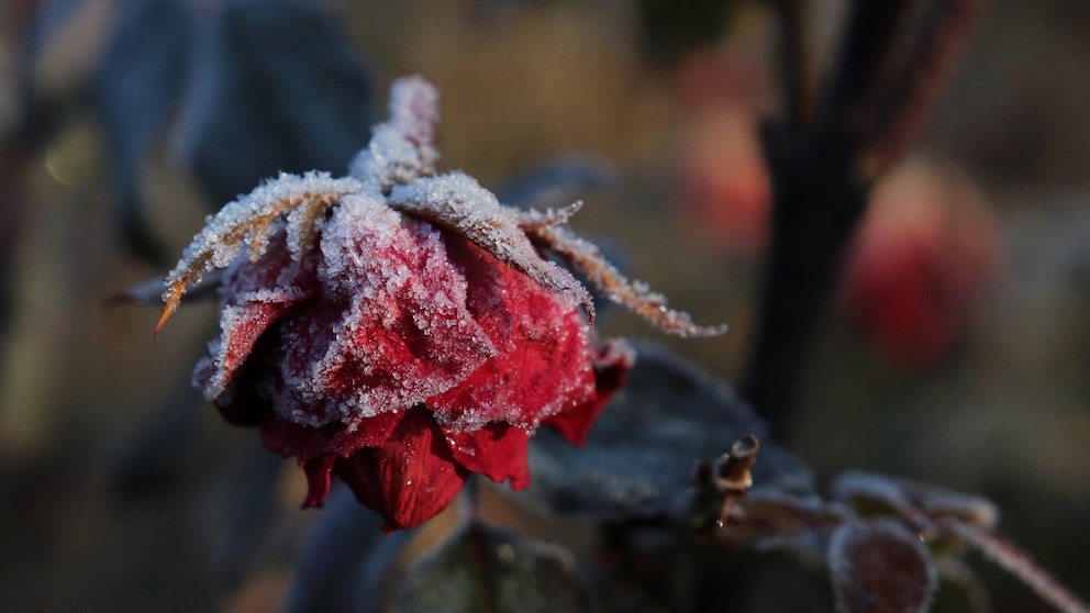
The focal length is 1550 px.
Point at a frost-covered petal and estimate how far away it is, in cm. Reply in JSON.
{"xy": [378, 324], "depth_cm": 14.7}
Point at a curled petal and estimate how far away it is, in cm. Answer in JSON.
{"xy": [521, 348], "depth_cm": 15.1}
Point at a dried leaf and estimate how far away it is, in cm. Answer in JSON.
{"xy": [654, 446], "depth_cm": 19.6}
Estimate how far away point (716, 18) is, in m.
0.261
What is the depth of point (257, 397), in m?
0.157
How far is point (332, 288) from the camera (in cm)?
15.0
